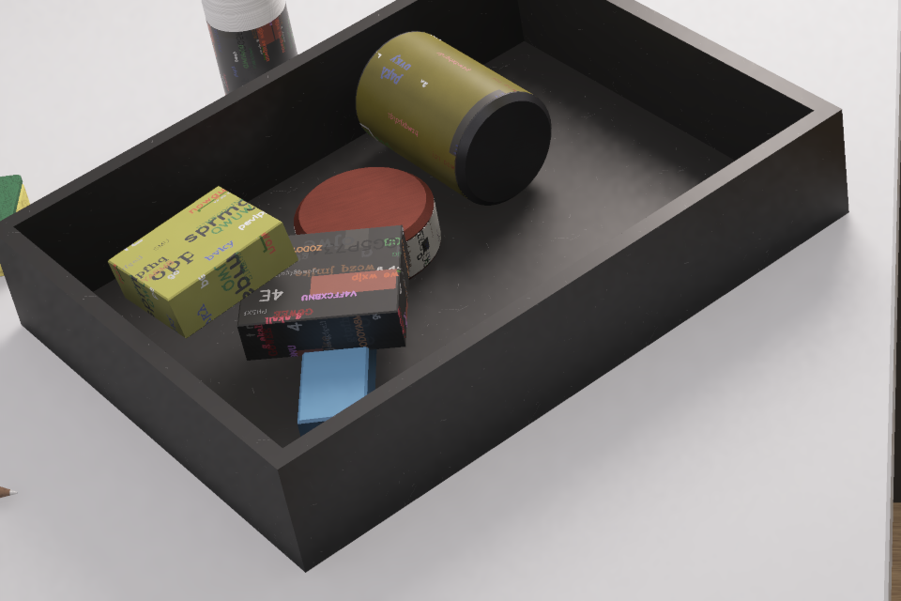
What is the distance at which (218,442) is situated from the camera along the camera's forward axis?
4.320 ft

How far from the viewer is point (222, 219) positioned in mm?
1411

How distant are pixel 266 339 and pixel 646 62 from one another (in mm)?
318

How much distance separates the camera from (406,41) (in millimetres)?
1541

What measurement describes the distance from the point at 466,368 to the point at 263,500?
0.13m

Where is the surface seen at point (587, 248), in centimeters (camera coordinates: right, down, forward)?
(8.1, -3.1, 147.6)

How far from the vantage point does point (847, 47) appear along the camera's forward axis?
1.60 metres

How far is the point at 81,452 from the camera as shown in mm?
1410

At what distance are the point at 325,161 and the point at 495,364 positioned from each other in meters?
0.30

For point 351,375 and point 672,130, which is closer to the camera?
point 351,375

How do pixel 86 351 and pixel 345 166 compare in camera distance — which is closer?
pixel 86 351

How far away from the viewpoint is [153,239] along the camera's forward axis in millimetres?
1416

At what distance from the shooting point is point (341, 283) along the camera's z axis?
1.40m

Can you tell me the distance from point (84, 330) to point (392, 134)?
240 mm

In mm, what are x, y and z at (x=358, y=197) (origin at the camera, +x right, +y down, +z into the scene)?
(-55, -61, 1491)

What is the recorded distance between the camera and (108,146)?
5.382 feet

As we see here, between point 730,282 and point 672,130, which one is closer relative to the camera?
point 730,282
